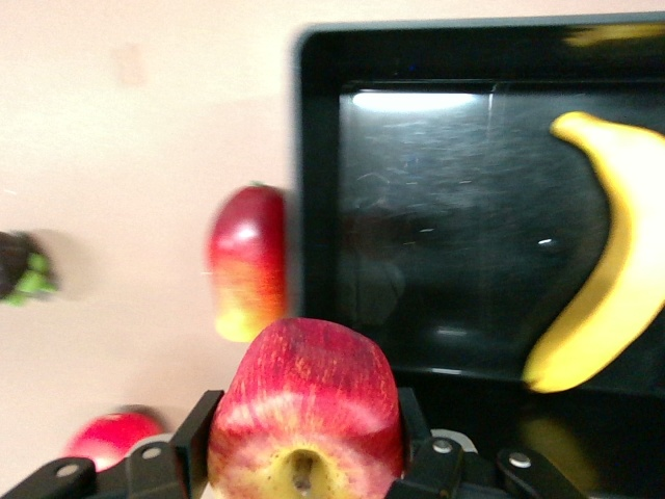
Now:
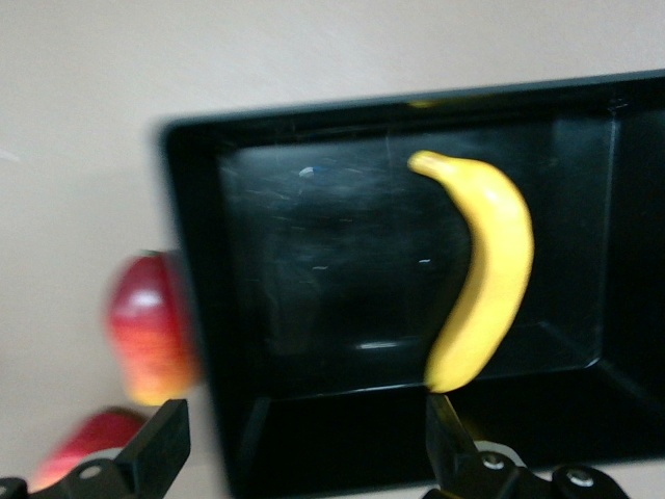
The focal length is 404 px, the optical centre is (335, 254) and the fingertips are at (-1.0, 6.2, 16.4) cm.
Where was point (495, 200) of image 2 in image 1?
[656, 175]
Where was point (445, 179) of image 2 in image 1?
[593, 146]
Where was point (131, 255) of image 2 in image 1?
[241, 185]
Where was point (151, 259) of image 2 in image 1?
[259, 191]
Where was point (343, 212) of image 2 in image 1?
[463, 173]
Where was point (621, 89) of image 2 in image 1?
out of view
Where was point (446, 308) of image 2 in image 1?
[563, 298]
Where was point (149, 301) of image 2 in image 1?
[249, 233]
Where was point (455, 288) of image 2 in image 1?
[579, 278]
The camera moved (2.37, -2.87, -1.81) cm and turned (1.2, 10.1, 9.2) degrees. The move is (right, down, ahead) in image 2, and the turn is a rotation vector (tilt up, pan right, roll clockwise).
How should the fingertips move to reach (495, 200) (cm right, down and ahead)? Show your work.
Match in image 1: (656, 175)
Lens distortion: small
With the camera's turn undone = (656, 175) rotated by (-1.2, -10.1, -9.2) degrees = (539, 152)
Shift in y = 152 - 200 = -48 px
Pixels from centre = 152 - 254 = -102 px
Depth = (focal length × move down - pixels from centre × move ahead) / shift = (404 × (-2.87) - (-102) × (-1.81)) / (-48) = (-1159.48 - 184.62) / (-48) = -1344.1 / (-48) = 28.0 cm
Right of the camera = (x - centre x) × depth / focal length = (495 - 335) × 28.0 / 404 = 11.1 cm
Down from the camera = (y - centre y) × depth / focal length = (200 - 254) × 28.0 / 404 = -3.7 cm
Offset = (right, down, depth) - fingertips = (11.1, -3.7, 28.0) - (-1.0, 6.2, 16.4) = (12.1, -9.9, 11.6) cm
Would the fingertips close on that exact spot? no
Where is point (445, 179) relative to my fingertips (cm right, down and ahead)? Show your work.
Match in image 1: (593, 146)
Lens distortion: small
With the camera's turn undone = (593, 146) rotated by (-1.2, -10.1, -9.2) degrees = (484, 133)
Shift in y = 133 - 179 = -46 px
Pixels from centre = 133 - 254 = -121 px
Depth = (focal length × move down - pixels from centre × move ahead) / shift = (404 × (-2.87) - (-121) × (-1.81)) / (-46) = (-1159.48 - 219.01) / (-46) = -1378.49 / (-46) = 30.0 cm
Right of the camera = (x - centre x) × depth / focal length = (445 - 335) × 30.0 / 404 = 8.2 cm
Down from the camera = (y - centre y) × depth / focal length = (179 - 254) × 30.0 / 404 = -5.6 cm
Offset = (right, down, depth) - fingertips = (8.2, -5.6, 30.0) - (-1.0, 6.2, 16.4) = (9.2, -11.8, 13.6) cm
Would the fingertips close on that exact spot? no
